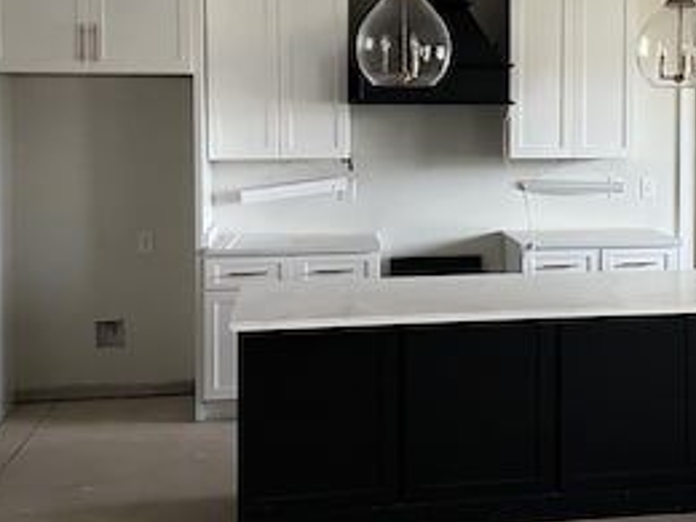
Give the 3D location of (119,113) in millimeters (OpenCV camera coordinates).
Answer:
(-1203, -808, 5948)

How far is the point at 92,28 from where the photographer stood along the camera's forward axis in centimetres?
537

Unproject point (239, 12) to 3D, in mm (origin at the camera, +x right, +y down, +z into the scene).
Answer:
(-548, -1287, 5523)

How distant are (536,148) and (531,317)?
2034mm

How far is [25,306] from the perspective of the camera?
20.0 feet

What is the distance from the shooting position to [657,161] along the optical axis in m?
5.99

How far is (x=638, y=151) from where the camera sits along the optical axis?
5966mm

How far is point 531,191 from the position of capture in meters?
5.97

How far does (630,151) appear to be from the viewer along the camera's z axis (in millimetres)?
5753

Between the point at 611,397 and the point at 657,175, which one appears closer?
the point at 611,397

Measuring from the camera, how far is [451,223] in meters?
6.00

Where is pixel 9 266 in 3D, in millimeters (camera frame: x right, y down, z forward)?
(-1721, 1, 5962)

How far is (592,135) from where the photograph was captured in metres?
5.65

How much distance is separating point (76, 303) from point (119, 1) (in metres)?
1.69

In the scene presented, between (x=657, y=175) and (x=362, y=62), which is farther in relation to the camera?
(x=657, y=175)

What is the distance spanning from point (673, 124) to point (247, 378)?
322cm

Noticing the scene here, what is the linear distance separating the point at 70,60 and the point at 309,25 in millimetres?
1157

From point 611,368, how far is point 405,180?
2.25 metres

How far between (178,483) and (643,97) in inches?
127

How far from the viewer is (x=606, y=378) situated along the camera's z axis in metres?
3.99
